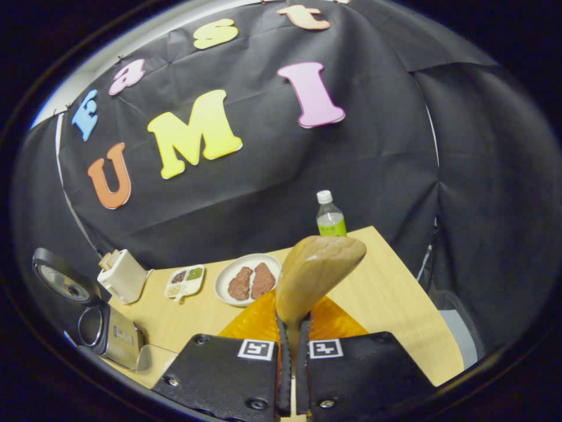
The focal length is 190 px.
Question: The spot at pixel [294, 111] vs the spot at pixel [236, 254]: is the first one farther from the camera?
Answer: No.

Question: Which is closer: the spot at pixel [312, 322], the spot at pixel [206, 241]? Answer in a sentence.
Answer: The closer one is the spot at pixel [312, 322].

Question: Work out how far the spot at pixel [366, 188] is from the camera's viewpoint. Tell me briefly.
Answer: About 0.65 m.

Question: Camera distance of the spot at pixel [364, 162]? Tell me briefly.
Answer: Looks like 0.61 m.

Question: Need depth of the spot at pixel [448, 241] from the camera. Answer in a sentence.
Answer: I'd say 0.61 m.

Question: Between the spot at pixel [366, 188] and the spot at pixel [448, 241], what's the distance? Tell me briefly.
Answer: Close to 0.53 m.

